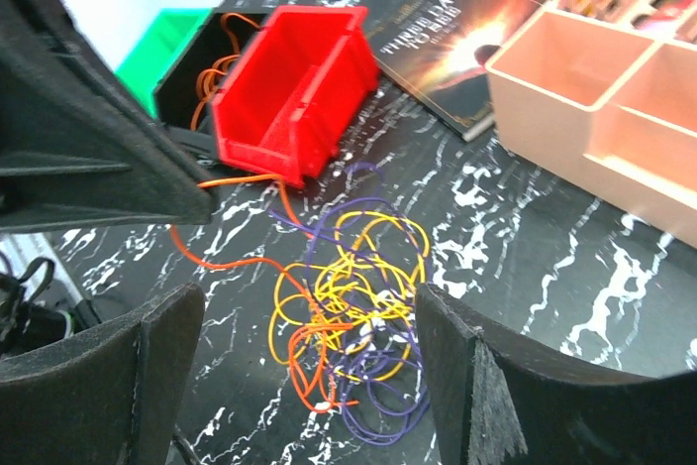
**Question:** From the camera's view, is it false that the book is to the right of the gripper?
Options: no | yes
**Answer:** no

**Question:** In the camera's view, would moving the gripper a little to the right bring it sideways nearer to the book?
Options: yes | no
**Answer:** yes

